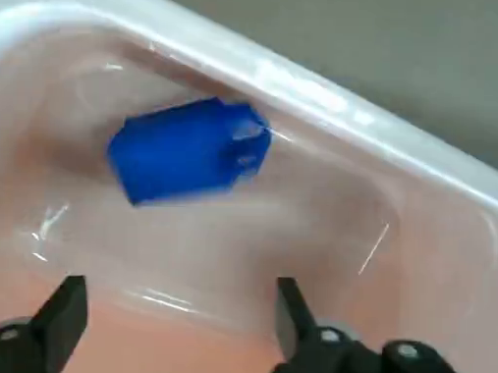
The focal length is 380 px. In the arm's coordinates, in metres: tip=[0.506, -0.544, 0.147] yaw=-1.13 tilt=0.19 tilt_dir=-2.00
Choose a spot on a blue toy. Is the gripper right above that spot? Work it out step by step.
Blue toy: at (191, 151)
Where the gripper would land: (173, 197)
Error right in the picture ≈ 0.011 m
Error up in the picture ≈ 0.033 m
Picture right, in the arm's axes = (cos(yaw), sin(yaw)) = (cos(-1.13), sin(-1.13)) = (0.427, -0.904)
Picture up, in the arm's axes = (-sin(yaw), cos(yaw)) = (0.904, 0.427)
Move = error right × picture right + error up × picture up = 0.011 × (0.427, -0.904) + 0.033 × (0.904, 0.427) = (0.035, 0.004) m
Target = tip + move = (0.506, -0.544) + (0.035, 0.004) = (0.541, -0.540) m
Distance to move = √(0.035² + 0.004²) = 0.035 m
Lined up (within 0.02 m)? 0.035 ≥ 0.02, so no
